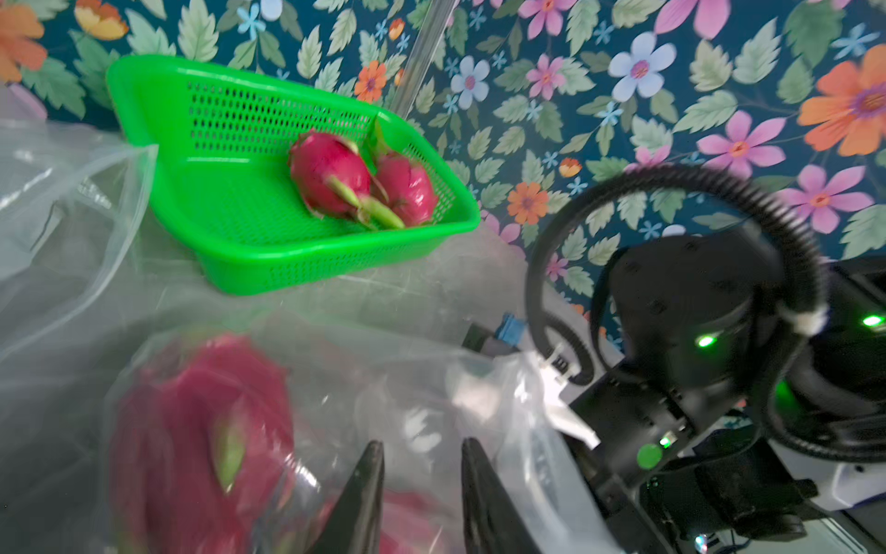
**Question:** Break down the path from the hand to the green basket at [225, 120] into its three gripper-frame parts. [meters] Return JSON. Count right and up and forward as positive.
**Answer:** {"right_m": -0.246, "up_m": 0.079, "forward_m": 0.355}

**Question:** need to line up on the magenta dragon fruit at [327, 168], how much each way
[meters] Return JSON. Use signs: + is right and up.
**Answer:** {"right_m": -0.120, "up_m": 0.031}

**Question:** How far off is the magenta dragon fruit at [327, 168] from whoever took this picture (meters)? Return JSON.
**Answer:** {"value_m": 0.369}

